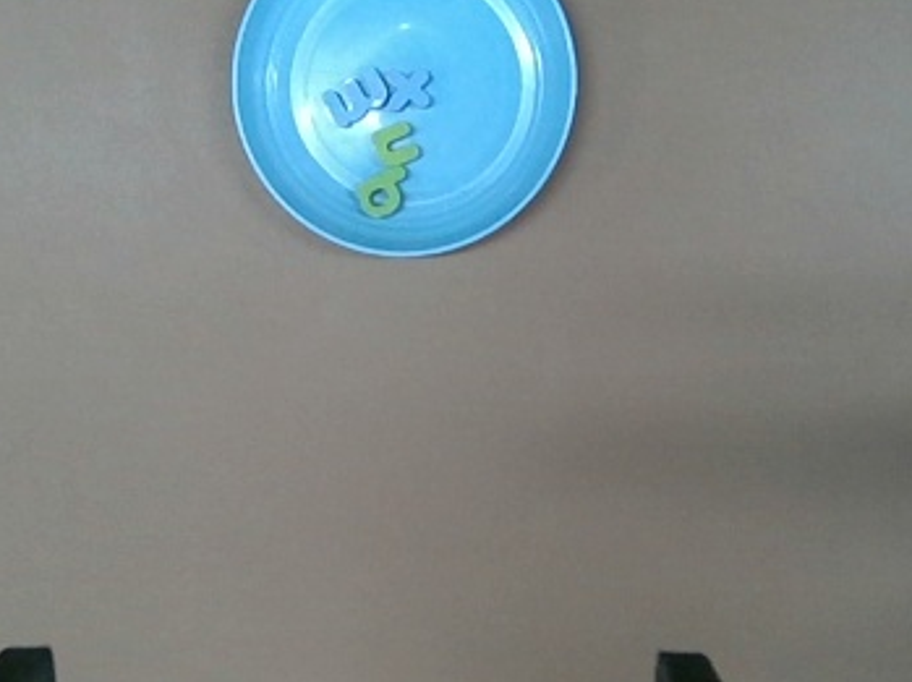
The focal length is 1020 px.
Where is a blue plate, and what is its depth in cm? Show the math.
Pixel: (406, 69)
Opposite edges: (236, 81), (576, 81)
Span in the image = 576 - 236 = 340 px
Real span ≈ 19.7 cm
Depth = focal length * real span / span in the image = 1020 * 19.7 / 340 = 59.1 cm
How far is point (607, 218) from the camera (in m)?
0.610
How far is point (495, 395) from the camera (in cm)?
62.6
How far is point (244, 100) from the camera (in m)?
0.591
